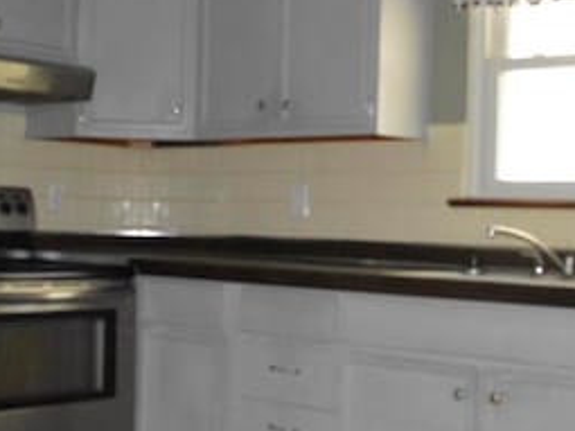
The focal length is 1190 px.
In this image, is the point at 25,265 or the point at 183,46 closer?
the point at 25,265

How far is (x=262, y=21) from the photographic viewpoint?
4435mm

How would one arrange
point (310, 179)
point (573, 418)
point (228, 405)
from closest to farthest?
point (573, 418)
point (228, 405)
point (310, 179)

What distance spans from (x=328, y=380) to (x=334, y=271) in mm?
331

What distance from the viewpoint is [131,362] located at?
4162 millimetres

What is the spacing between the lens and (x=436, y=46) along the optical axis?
4.27 meters

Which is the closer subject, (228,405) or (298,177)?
(228,405)

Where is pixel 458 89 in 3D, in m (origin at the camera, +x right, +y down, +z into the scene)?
(0.61, -0.45, 4.21)

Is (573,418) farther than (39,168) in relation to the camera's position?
No

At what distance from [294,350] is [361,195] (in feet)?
3.04

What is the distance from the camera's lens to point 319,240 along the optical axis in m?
4.57

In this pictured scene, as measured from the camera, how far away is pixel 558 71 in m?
4.00

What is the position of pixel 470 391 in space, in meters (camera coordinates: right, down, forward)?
(0.51, 0.49, 3.28)

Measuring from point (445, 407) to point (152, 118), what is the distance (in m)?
1.87

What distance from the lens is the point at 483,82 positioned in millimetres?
4153

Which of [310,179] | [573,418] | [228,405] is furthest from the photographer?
[310,179]

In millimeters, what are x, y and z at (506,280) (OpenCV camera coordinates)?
(595, 178, 3217)

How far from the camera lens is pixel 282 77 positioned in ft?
14.3

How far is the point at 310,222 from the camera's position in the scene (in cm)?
461

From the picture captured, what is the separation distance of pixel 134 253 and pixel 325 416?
1429 mm

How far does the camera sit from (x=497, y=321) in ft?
10.6

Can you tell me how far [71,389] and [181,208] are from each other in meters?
1.27

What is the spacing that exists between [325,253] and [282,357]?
0.85m
